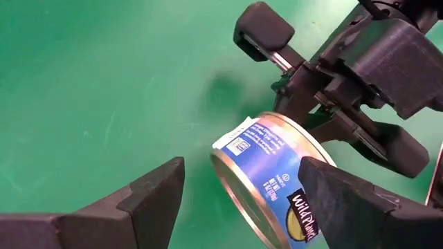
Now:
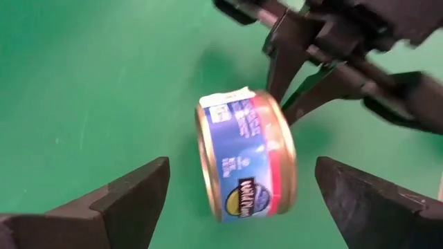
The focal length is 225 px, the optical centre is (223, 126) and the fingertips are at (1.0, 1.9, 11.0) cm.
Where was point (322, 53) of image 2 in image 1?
[325, 100]
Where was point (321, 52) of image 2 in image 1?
[325, 99]
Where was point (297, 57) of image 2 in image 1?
[307, 101]
